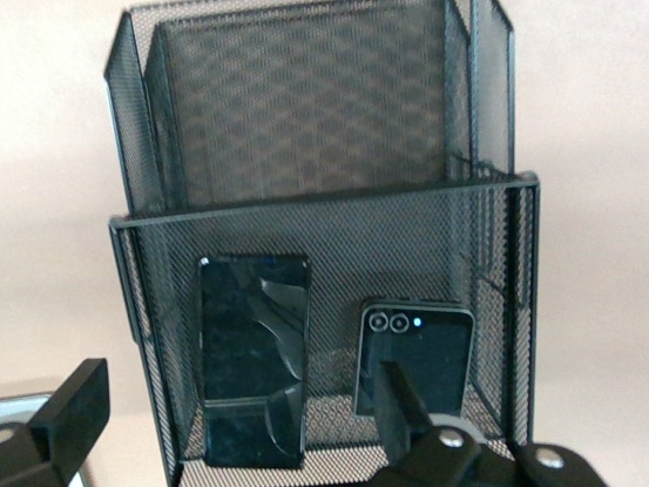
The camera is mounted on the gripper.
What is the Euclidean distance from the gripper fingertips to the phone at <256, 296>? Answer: 130 millimeters
